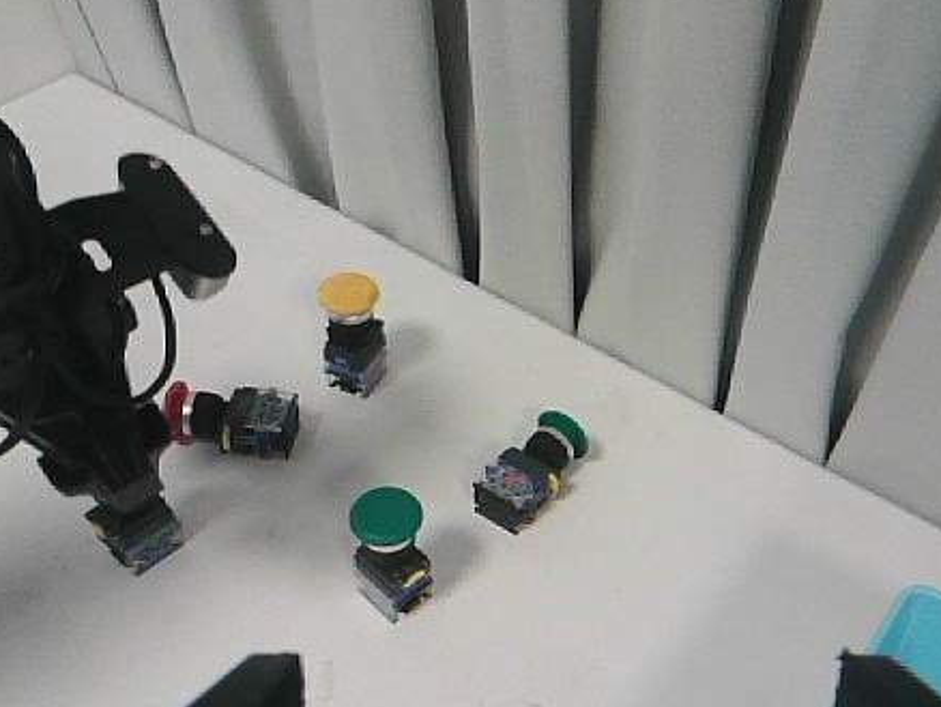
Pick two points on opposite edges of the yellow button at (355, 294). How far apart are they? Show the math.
Actual size ≈ 3.7 cm
Edges: (319, 294), (379, 294)
Size in pixels = 379 - 319 = 60 px
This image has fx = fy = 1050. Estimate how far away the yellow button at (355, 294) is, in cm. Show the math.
Distance from the camera = focal length · actual size / size in pixels = 1050 · 3.7 / 60 = 64.8 cm
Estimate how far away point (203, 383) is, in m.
0.71
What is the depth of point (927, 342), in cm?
56.7
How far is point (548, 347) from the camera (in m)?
0.76
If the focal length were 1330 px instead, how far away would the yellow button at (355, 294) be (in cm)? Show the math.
Distance from the camera = focal length · actual size / size in pixels = 1330 · 3.7 / 60 = 82.0 cm
